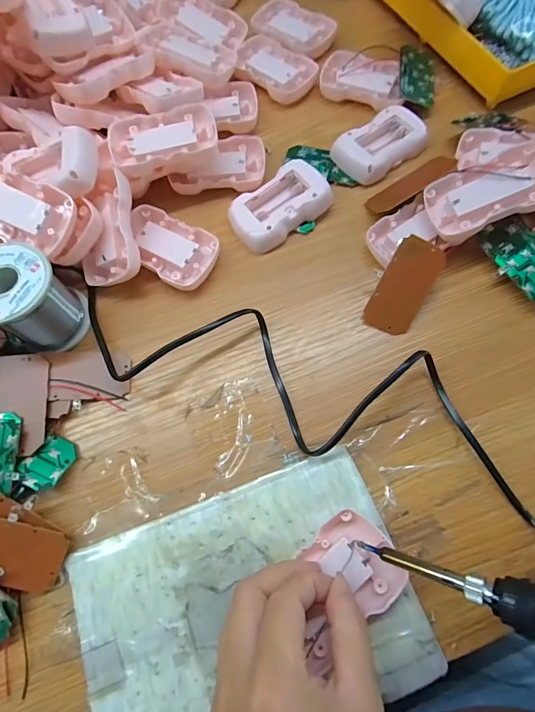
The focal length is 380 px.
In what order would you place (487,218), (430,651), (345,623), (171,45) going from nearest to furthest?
(345,623)
(430,651)
(487,218)
(171,45)

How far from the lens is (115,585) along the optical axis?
0.244 meters

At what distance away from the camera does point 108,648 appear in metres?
0.233

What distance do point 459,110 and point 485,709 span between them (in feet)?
1.613

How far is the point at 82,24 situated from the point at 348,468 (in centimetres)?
41.7

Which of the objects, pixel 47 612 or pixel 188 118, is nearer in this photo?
pixel 47 612

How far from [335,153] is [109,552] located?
372 mm

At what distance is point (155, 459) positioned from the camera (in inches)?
10.89

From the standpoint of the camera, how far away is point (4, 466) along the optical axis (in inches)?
10.07

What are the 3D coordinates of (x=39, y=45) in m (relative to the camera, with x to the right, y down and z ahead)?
(-0.185, -0.252, 0.311)

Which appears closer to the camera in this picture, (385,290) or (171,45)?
(385,290)

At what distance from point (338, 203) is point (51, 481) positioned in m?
0.322

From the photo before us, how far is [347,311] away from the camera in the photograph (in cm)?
31.1

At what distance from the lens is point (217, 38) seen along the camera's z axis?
1.328 feet

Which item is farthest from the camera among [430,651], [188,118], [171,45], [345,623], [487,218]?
[171,45]

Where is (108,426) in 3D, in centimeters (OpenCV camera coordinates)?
(-11.8, 5.2, 28.5)

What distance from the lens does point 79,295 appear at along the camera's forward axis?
32.1 centimetres

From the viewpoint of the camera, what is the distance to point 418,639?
8.99 inches

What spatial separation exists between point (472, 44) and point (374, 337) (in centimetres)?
29.7

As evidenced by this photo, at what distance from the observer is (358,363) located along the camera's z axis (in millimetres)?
297

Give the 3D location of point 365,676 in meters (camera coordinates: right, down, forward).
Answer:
(0.045, 0.145, 0.173)

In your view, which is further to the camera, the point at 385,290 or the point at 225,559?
the point at 385,290

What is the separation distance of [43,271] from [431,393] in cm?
28.9
